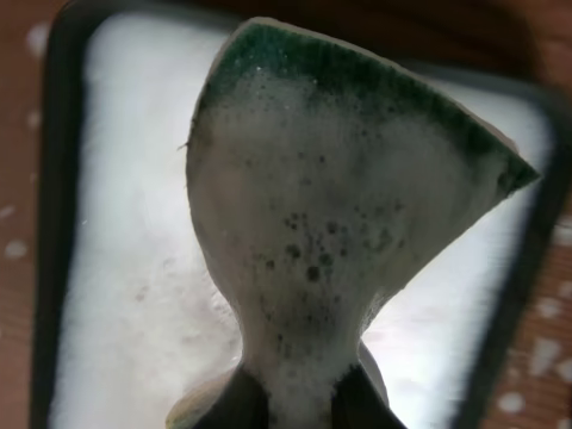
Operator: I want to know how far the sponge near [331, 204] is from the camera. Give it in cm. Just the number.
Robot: 7.7
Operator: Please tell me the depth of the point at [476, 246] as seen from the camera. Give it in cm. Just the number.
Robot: 16.7
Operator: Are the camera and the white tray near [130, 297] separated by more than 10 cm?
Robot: yes
